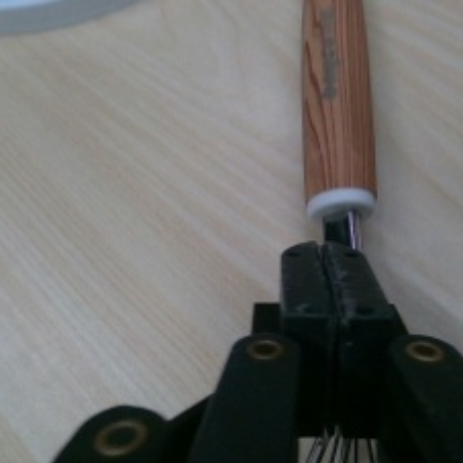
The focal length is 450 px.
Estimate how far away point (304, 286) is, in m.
0.08
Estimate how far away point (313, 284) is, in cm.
8.5
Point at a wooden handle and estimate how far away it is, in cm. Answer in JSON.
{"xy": [337, 86], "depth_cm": 14.0}
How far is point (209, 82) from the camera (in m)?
0.17
